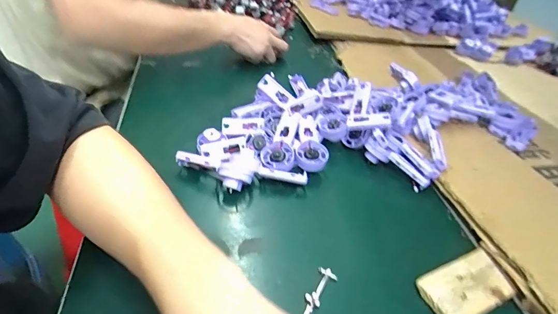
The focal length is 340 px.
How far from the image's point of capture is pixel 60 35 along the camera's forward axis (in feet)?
1.859

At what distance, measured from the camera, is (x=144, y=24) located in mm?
506

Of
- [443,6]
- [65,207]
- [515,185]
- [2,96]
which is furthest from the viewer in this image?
[443,6]

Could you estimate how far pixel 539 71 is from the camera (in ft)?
2.506

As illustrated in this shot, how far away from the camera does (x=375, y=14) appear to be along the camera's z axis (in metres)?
0.885

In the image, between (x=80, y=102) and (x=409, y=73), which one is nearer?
(x=80, y=102)

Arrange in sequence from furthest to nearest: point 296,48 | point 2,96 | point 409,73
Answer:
point 296,48 > point 409,73 > point 2,96

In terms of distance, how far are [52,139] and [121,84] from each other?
51.8 cm

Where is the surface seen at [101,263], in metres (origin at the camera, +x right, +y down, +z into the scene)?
(-0.153, 0.092, 0.297)

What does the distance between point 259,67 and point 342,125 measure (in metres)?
0.286

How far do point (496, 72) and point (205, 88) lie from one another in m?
0.628

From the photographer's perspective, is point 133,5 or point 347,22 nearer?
point 133,5

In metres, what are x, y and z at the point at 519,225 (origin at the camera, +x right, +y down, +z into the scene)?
(0.320, 0.090, 0.457)

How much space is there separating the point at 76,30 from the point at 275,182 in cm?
35.7

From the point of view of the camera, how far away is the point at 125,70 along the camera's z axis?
71.3cm

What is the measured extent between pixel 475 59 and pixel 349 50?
29.0 cm

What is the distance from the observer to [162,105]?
52.4 centimetres

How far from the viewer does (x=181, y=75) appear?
618 mm

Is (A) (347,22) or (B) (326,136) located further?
(A) (347,22)

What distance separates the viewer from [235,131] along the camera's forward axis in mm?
457

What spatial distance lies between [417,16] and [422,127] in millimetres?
524

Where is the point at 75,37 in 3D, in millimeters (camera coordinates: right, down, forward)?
(-290, -171, 491)

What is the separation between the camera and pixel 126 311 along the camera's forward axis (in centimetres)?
27.8
